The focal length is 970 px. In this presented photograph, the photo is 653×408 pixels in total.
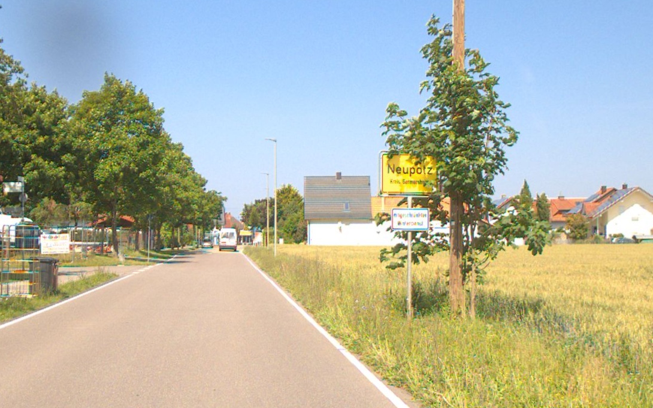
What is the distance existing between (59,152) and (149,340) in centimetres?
4064

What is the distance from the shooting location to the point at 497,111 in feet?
49.6

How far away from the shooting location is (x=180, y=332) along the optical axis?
1580 centimetres

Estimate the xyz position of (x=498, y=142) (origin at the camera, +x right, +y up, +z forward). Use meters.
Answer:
(2.63, 0.90, 15.24)

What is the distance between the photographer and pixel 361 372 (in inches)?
443

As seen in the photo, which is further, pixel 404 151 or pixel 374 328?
pixel 404 151

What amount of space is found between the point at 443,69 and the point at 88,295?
13.5 meters

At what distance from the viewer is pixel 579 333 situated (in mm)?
12046

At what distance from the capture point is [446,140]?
49.7 ft

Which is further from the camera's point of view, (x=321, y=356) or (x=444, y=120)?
(x=444, y=120)

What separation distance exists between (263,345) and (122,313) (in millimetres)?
6386

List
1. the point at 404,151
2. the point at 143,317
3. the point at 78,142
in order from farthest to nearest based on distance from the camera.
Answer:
the point at 78,142, the point at 143,317, the point at 404,151

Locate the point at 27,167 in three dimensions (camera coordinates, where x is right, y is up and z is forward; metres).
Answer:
(-16.04, 1.89, 50.97)

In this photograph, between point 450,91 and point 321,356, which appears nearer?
point 321,356

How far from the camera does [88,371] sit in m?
11.0

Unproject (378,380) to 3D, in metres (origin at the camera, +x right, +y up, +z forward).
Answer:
(0.58, -1.86, 10.75)

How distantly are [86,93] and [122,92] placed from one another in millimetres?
2835

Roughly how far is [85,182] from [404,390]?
49.6 meters

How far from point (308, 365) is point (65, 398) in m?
3.55

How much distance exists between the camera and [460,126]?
49.6ft

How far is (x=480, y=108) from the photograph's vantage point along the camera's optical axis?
49.1 feet

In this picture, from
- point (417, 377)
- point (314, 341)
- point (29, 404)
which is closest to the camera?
point (29, 404)

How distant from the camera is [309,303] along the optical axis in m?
22.4
